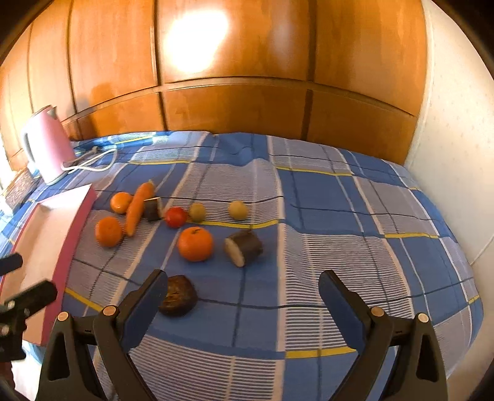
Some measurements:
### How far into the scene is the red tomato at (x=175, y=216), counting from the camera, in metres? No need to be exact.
0.24

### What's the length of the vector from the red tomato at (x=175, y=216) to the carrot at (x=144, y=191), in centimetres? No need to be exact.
8

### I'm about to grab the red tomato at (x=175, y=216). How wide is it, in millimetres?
29

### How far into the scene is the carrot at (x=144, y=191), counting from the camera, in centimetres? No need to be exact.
27

